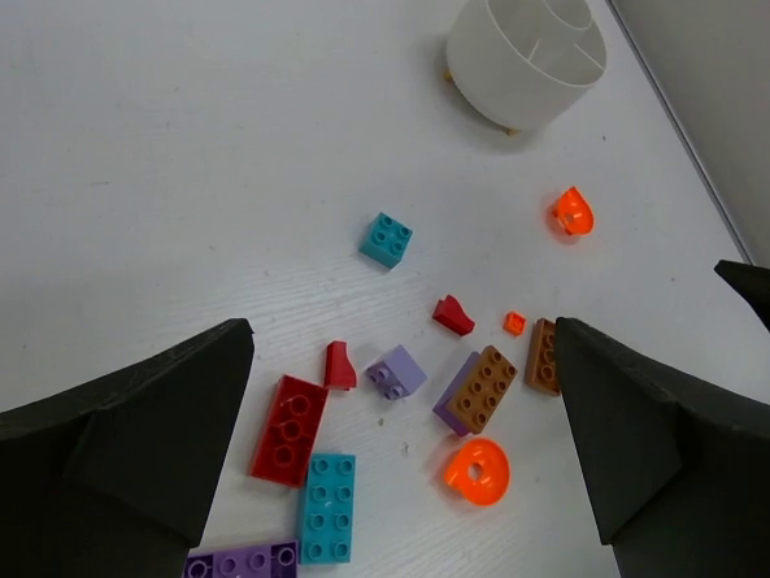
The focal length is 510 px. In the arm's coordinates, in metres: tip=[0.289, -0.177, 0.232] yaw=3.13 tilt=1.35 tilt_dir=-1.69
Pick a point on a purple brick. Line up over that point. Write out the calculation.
Purple brick: pixel (283, 552)
Going straight down, the gripper lands at: (266, 426)
Gap right in the picture ≈ 0.019 m
Gap up in the picture ≈ -0.072 m
Picture right, in the arm's axes = (cos(yaw), sin(yaw)) = (cos(3.13), sin(3.13)) = (-1.000, 0.012)
Picture up, in the arm's axes = (-sin(yaw), cos(yaw)) = (-0.012, -1.000)
Move = gap right × picture right + gap up × picture up = 0.019 × (-1.000, 0.012) + (-0.072) × (-0.012, -1.000) = (-0.018, 0.072) m
New position = tip + move = (0.289, -0.177) + (-0.018, 0.072) = (0.271, -0.105) m
Length of the move = √((-0.018)² + 0.072²) = 0.074 m
Lined up already (within 0.02 m)? 0.074 ≥ 0.02, so no
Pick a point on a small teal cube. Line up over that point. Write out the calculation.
Small teal cube: pixel (385, 243)
Going straight down, the gripper lands at: (266, 426)
Gap right in the picture ≈ 0.074 m
Gap up in the picture ≈ 0.144 m
Picture right, in the arm's axes = (cos(yaw), sin(yaw)) = (cos(3.13), sin(3.13)) = (-1.000, 0.012)
Picture up, in the arm's axes = (-sin(yaw), cos(yaw)) = (-0.012, -1.000)
Move = gap right × picture right + gap up × picture up = 0.074 × (-1.000, 0.012) + 0.144 × (-0.012, -1.000) = (-0.076, -0.143) m
New position = tip + move = (0.289, -0.177) + (-0.076, -0.143) = (0.213, -0.320) m
Length of the move = √((-0.076)² + (-0.143)²) = 0.162 m
Lined up already (within 0.02 m)? 0.162 ≥ 0.02, so no
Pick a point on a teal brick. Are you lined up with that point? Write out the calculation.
Teal brick: pixel (327, 494)
Going straight down, the gripper lands at: (266, 426)
Gap right in the picture ≈ 0.042 m
Gap up in the picture ≈ -0.040 m
Picture right, in the arm's axes = (cos(yaw), sin(yaw)) = (cos(3.13), sin(3.13)) = (-1.000, 0.012)
Picture up, in the arm's axes = (-sin(yaw), cos(yaw)) = (-0.012, -1.000)
Move = gap right × picture right + gap up × picture up = 0.042 × (-1.000, 0.012) + (-0.040) × (-0.012, -1.000) = (-0.042, 0.041) m
New position = tip + move = (0.289, -0.177) + (-0.042, 0.041) = (0.247, -0.136) m
Length of the move = √((-0.042)² + 0.041²) = 0.059 m
Lined up (within 0.02 m)? 0.059 ≥ 0.02, so no
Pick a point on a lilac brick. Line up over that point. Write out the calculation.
Lilac brick: pixel (396, 376)
Going straight down, the gripper lands at: (266, 426)
Gap right in the picture ≈ 0.083 m
Gap up in the picture ≈ 0.037 m
Picture right, in the arm's axes = (cos(yaw), sin(yaw)) = (cos(3.13), sin(3.13)) = (-1.000, 0.012)
Picture up, in the arm's axes = (-sin(yaw), cos(yaw)) = (-0.012, -1.000)
Move = gap right × picture right + gap up × picture up = 0.083 × (-1.000, 0.012) + 0.037 × (-0.012, -1.000) = (-0.083, -0.036) m
New position = tip + move = (0.289, -0.177) + (-0.083, -0.036) = (0.206, -0.213) m
Length of the move = √((-0.083)² + (-0.036)²) = 0.090 m
Lined up already (within 0.02 m)? 0.090 ≥ 0.02, so no
